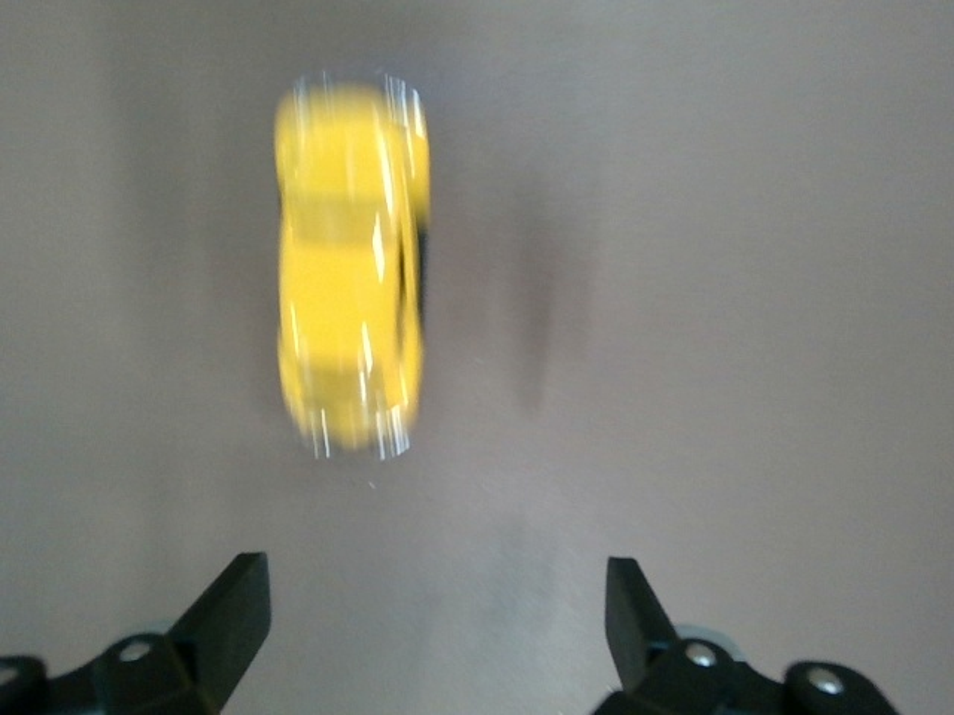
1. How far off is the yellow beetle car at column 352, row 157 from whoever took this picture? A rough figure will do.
It's 14 centimeters away.
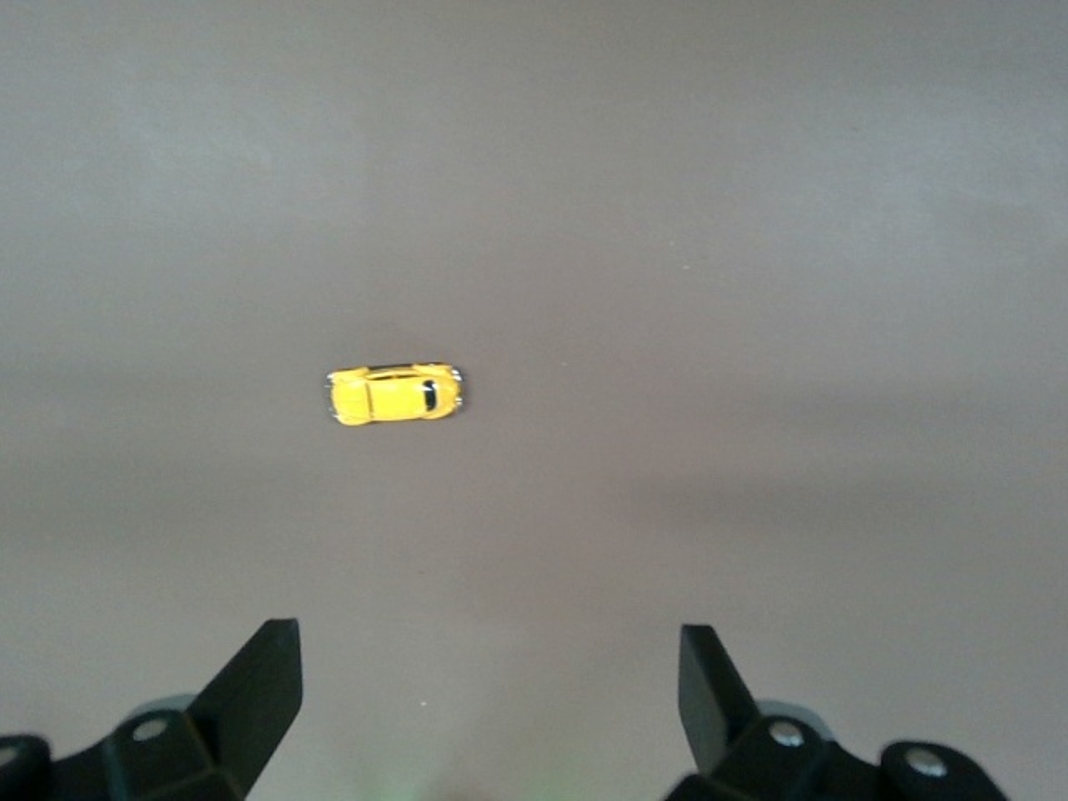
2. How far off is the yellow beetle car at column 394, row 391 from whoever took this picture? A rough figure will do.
It's 52 centimeters away.
